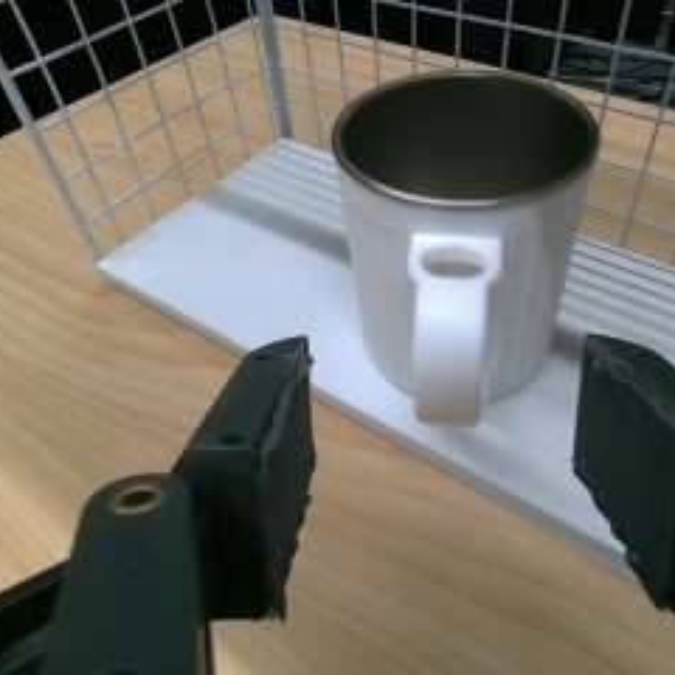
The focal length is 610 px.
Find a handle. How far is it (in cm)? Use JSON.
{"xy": [451, 260], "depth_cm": 18.0}
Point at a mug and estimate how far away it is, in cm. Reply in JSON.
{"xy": [465, 147], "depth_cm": 24.7}
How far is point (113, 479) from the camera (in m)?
0.25
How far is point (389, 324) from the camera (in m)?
0.23
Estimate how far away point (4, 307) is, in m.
0.33
